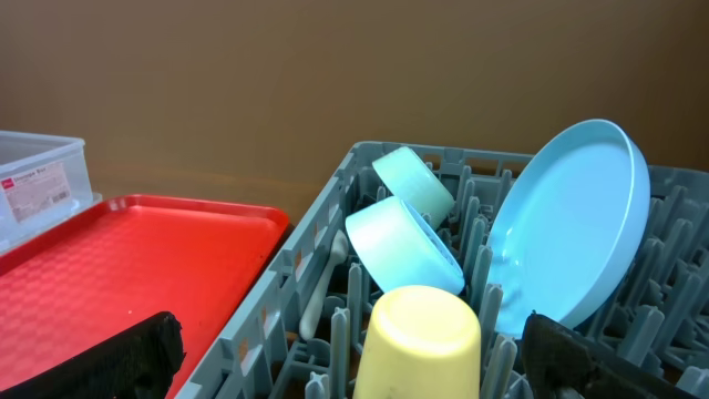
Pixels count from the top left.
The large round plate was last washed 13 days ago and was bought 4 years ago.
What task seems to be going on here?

Loading or unloading a dish rack

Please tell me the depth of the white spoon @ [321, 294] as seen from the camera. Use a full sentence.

By my estimate, the white spoon @ [321, 294] is 34cm from the camera.

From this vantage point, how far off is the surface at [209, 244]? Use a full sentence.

The surface at [209, 244] has a depth from the camera of 47cm.

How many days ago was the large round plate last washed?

The large round plate was last washed 13 days ago.

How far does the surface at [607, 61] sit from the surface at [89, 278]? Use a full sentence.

distance from the surface at [89, 278] to the surface at [607, 61] is roughly 72cm

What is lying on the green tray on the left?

The tray is red, and it looks empty.

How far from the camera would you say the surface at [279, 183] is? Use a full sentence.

In this image, the depth of the surface at [279, 183] is roughly 66cm.

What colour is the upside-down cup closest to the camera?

Yellow

